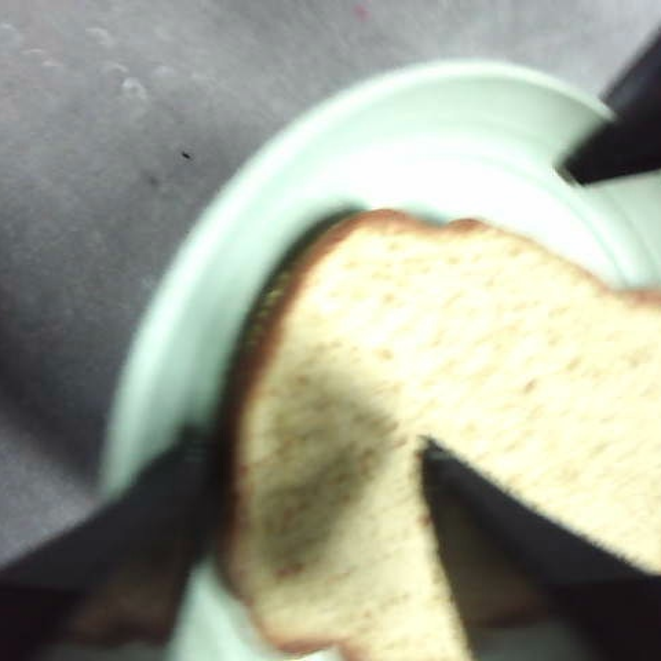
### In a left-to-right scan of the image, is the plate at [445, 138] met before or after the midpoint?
after

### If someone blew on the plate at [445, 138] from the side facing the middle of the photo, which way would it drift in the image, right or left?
right

